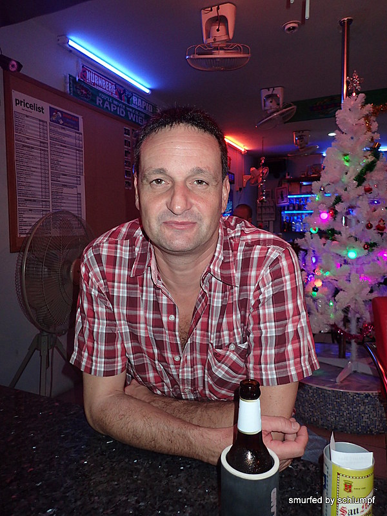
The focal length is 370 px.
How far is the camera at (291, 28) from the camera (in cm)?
267.2
